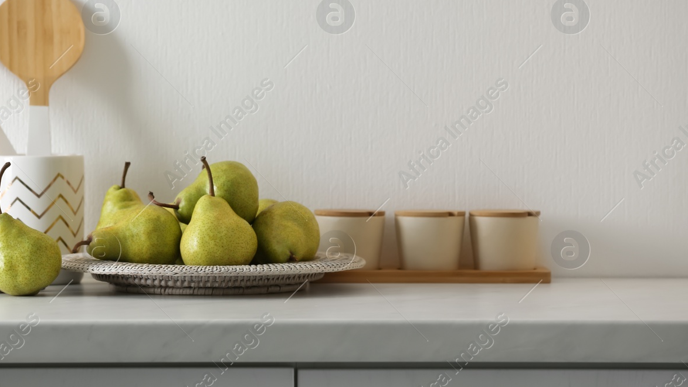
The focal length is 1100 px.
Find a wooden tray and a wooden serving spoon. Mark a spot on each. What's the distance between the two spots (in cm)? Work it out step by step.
Wooden tray: pixel (437, 275), depth ≈ 123.7 cm
Wooden serving spoon: pixel (38, 50), depth ≈ 132.2 cm
Offset in the image plane ≈ 53.2 cm
Depth offset = 132.2 − 123.7 = 8.5 cm
Straight-line distance = √(offset in the image plane² + depth offset²) = √(53.2² + 8.5²) = 53.9 cm
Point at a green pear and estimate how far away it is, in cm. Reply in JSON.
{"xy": [20, 253], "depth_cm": 110.5}
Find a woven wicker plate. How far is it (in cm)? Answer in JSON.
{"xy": [209, 275], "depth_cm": 108.7}
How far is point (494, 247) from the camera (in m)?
1.242
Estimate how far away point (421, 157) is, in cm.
131.7
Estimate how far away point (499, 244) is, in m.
1.241
